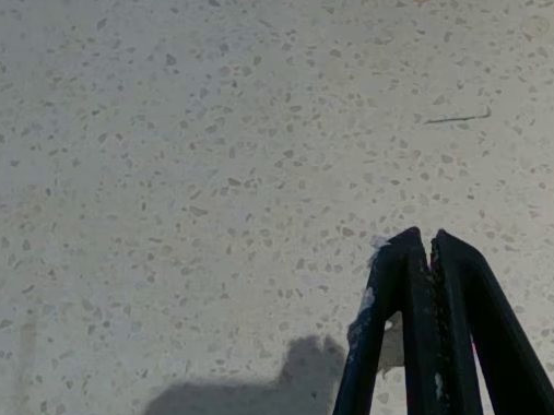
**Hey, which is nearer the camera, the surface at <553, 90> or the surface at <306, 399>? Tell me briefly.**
The surface at <306, 399> is nearer.

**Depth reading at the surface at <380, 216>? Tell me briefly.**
That's 10.1 inches.

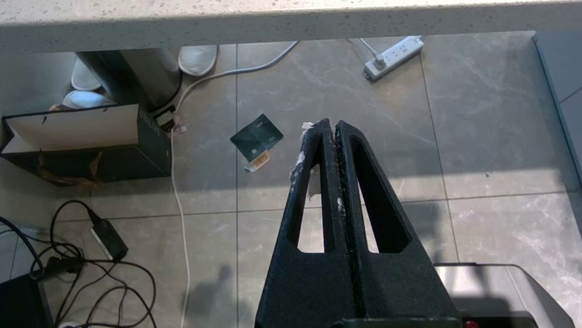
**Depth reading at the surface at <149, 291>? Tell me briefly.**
That's 40.0 inches.

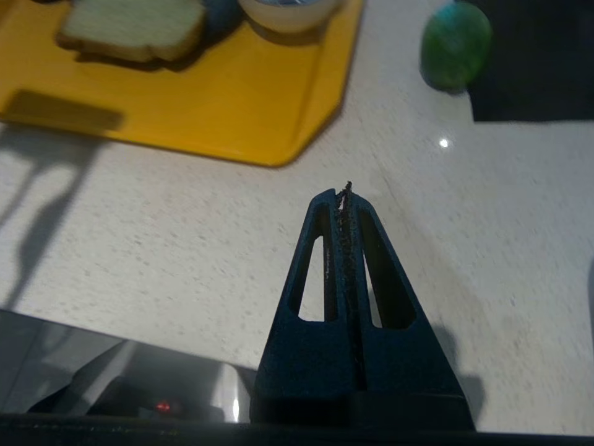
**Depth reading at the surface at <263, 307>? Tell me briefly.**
That's 12.6 inches.

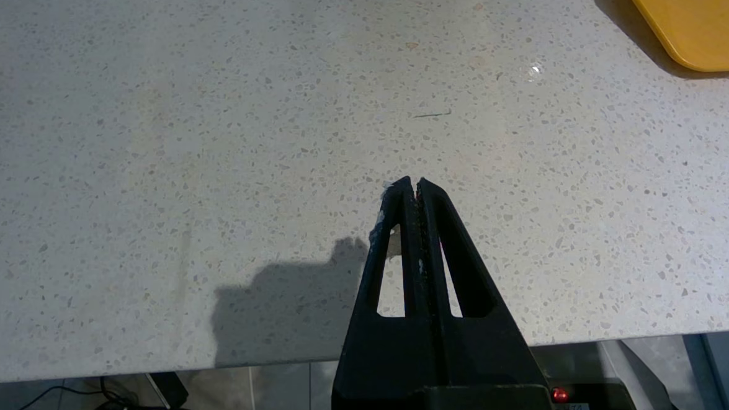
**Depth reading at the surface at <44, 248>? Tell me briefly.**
That's 9.6 inches.

